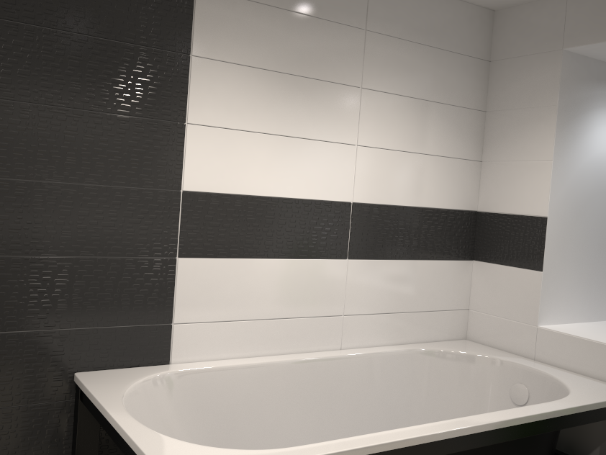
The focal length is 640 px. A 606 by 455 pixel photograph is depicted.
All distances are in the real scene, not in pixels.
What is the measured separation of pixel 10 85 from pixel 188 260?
96 centimetres

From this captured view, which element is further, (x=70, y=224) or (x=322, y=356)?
(x=322, y=356)

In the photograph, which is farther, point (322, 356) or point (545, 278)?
point (545, 278)

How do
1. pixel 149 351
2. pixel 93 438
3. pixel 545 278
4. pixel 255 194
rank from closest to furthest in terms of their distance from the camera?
pixel 93 438, pixel 149 351, pixel 255 194, pixel 545 278

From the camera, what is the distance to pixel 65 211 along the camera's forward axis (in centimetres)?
239

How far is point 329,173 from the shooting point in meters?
3.05

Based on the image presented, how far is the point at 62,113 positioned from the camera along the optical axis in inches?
92.4

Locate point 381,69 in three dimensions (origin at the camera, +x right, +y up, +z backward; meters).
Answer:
(0.39, 0.78, -3.16)

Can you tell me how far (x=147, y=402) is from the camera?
2.43 m

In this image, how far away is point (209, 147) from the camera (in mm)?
2690

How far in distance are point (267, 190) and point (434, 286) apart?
118 cm

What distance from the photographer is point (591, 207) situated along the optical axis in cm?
345

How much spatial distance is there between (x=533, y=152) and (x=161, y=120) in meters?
1.93

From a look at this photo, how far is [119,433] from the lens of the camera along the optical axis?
1.96 m

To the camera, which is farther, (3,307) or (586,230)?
(586,230)

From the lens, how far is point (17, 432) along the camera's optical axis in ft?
7.74

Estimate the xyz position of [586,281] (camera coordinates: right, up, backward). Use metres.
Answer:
(1.53, -0.29, -3.49)

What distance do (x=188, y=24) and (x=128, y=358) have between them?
1383 mm

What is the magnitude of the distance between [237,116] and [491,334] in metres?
1.86

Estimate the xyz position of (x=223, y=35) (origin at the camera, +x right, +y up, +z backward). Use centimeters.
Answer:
(-34, 81, -268)

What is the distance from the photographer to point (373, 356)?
3.17m

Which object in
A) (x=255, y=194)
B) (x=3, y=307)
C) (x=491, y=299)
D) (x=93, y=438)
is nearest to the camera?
(x=3, y=307)

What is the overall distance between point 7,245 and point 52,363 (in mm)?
482
